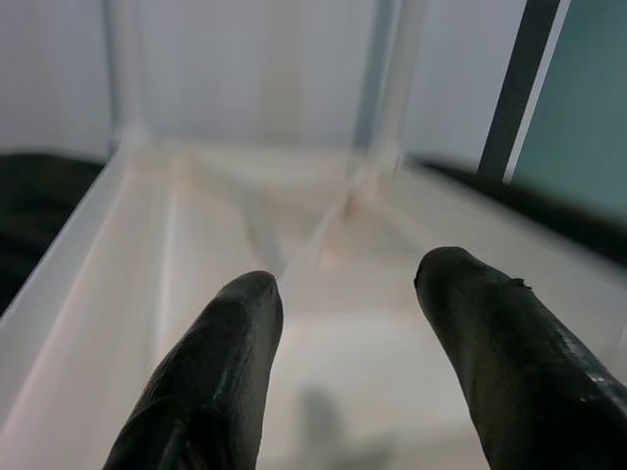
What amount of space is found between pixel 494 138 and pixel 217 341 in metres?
0.758

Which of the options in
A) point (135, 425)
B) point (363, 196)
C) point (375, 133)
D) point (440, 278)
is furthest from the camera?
point (375, 133)

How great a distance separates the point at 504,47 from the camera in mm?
645

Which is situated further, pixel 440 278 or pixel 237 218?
pixel 237 218

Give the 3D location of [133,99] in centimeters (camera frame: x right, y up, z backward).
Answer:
(-19.9, 14.7, -43.1)

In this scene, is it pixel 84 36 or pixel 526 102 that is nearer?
pixel 84 36

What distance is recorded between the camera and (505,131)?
2.365 feet

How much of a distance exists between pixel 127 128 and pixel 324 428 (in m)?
0.395

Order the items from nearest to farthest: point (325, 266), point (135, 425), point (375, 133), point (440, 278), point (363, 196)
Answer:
point (135, 425) → point (440, 278) → point (325, 266) → point (363, 196) → point (375, 133)

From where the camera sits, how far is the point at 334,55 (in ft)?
1.749

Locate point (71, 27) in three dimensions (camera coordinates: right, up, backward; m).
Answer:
(-0.258, 0.217, -0.416)

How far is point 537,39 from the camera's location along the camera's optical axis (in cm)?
67.6

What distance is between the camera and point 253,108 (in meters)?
0.524

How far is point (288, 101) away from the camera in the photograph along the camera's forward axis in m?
0.536

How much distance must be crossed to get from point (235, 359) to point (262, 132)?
0.504 metres

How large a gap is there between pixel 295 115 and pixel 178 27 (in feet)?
0.570

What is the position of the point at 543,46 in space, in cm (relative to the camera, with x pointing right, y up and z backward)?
(39.1, 32.6, -68.7)

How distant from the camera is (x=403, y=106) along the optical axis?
1.783 feet

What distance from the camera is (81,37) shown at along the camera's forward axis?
0.421 metres

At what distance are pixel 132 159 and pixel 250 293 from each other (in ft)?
1.213

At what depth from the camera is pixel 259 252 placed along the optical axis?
279 mm

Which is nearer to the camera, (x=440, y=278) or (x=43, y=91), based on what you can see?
(x=440, y=278)

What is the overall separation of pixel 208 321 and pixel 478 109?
0.701m
